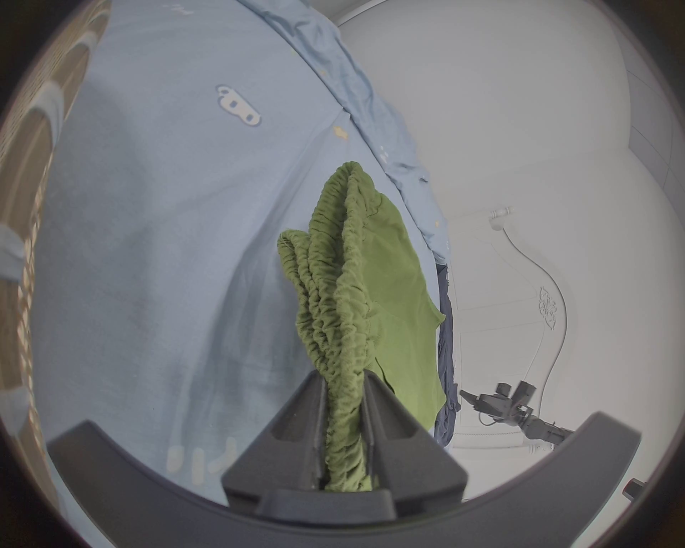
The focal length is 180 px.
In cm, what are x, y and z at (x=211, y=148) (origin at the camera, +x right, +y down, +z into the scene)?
(-8.7, -8.5, 9.3)

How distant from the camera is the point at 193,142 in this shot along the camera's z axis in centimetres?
8.2

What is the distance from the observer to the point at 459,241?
112.6 centimetres

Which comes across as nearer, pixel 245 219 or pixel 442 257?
pixel 245 219

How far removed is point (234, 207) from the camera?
10.4cm

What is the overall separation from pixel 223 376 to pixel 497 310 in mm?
1168

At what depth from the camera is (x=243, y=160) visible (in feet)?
0.372

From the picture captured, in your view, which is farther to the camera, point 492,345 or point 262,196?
point 492,345

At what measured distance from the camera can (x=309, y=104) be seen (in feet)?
0.662

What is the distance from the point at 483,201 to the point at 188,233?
1.696 metres

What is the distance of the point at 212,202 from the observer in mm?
93

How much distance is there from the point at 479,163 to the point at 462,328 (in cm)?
135.9

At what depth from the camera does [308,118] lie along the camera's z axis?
0.191 metres

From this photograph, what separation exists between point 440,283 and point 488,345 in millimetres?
494

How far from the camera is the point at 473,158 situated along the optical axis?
116.7 centimetres

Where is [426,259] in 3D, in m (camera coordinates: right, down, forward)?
(0.288, -0.049, 0.597)

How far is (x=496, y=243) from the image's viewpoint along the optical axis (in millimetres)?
948

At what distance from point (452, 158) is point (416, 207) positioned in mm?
1206

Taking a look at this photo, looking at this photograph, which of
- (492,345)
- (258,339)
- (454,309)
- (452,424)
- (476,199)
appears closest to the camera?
(258,339)

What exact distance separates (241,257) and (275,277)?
1.08 inches

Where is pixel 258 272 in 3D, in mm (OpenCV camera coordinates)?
(-53, -1, 112)

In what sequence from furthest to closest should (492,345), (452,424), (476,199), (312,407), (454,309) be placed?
(476,199) → (454,309) → (492,345) → (452,424) → (312,407)

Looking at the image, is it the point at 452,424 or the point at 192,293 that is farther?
the point at 452,424
